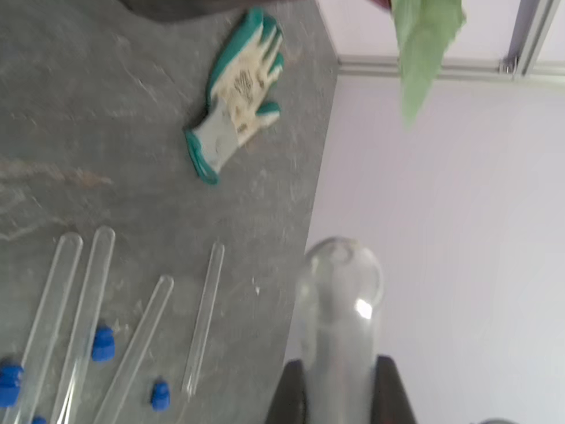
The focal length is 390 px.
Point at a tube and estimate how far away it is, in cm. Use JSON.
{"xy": [98, 269], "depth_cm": 29.6}
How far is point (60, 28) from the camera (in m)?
0.25
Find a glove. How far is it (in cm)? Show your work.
Pixel: (251, 63)
Opposite edges: (206, 181), (276, 23)
Span in the image = sqrt((276 - 206)^2 + (181 - 23)^2) = 173 px
True span: about 20.5 cm
Distance from the camera = focal length * true span / span in the image = 390 * 20.5 / 173 = 46.2 cm
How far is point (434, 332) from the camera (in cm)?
71.6
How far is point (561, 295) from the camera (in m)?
0.69
